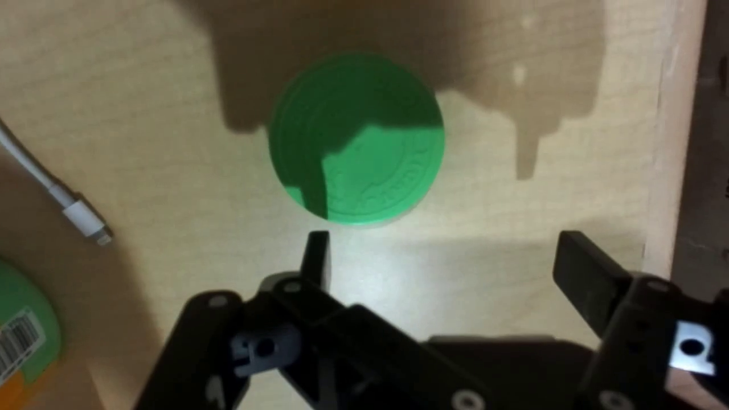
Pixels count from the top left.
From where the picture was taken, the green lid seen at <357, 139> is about 16.6 centimetres away.
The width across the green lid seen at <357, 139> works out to 7.1 centimetres.
